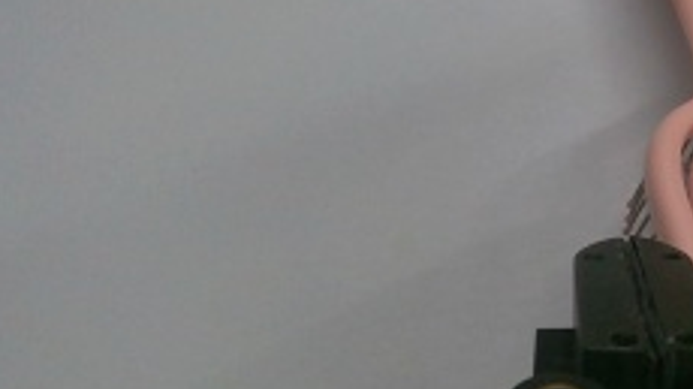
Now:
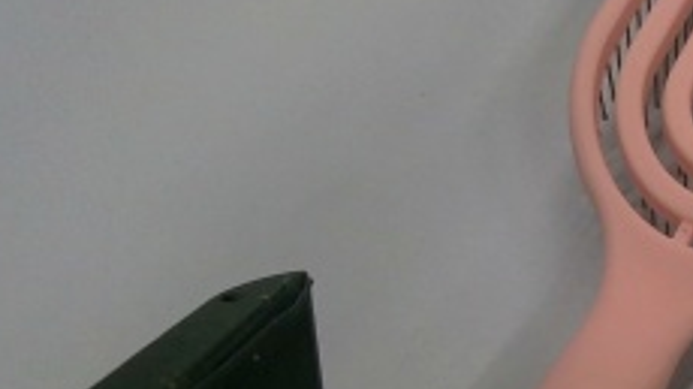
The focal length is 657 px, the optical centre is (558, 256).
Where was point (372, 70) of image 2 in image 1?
out of view
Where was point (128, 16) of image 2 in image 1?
out of view
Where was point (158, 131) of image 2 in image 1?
out of view
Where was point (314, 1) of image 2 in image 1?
out of view
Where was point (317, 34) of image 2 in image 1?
out of view
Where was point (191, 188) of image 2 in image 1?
out of view
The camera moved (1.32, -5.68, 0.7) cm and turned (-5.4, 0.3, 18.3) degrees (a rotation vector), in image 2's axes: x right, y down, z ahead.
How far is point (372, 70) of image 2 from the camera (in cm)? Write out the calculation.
Match in image 1: out of view, so can't triangulate
Estimated depth ≈ 17.9 cm
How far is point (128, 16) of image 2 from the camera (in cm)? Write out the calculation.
Match in image 1: out of view, so can't triangulate
Estimated depth ≈ 19.4 cm
